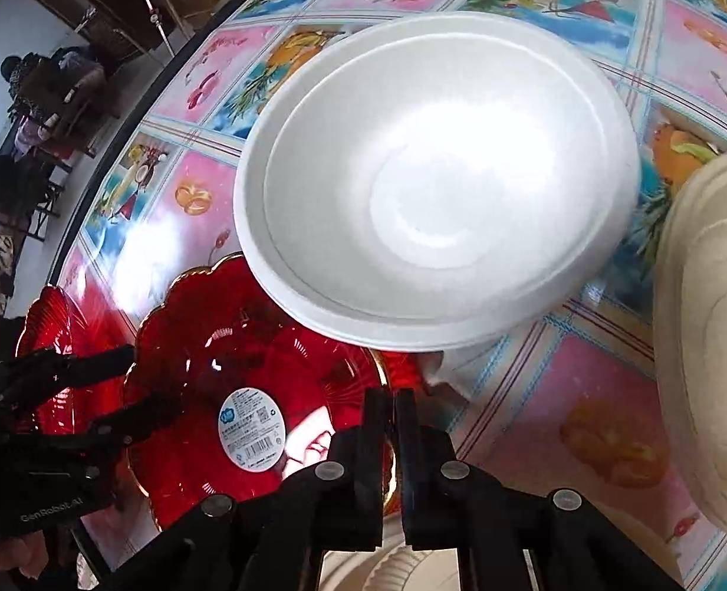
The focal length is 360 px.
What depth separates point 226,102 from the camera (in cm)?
26.0

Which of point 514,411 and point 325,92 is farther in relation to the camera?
point 325,92

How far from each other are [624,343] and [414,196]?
0.383 feet

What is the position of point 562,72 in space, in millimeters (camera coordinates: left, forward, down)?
(-76, 105, -88)

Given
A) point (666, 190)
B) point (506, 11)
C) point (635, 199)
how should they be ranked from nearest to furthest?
point (635, 199)
point (666, 190)
point (506, 11)

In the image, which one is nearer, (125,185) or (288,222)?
(288,222)

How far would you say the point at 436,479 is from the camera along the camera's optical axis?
0.075m

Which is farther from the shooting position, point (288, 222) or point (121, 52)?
point (121, 52)

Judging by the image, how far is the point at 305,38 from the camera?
24.7 centimetres

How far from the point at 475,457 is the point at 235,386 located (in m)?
0.125

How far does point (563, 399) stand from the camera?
0.405ft

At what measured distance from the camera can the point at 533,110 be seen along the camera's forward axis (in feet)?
0.416

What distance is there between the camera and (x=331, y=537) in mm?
66

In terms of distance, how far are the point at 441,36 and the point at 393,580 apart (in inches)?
9.76

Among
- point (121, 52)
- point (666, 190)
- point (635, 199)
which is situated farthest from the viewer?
point (121, 52)

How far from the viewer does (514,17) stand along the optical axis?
0.177 metres

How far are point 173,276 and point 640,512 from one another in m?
0.296

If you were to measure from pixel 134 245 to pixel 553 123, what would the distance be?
0.999 feet

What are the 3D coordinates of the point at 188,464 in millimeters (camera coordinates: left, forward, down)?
(102, 176, 96)

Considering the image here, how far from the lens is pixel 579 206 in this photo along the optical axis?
0.104 metres

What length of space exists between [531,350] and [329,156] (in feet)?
0.416

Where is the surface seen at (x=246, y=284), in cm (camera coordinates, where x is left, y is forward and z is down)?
(5.7, 17.1, -0.5)

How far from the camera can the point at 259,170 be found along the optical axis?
143mm
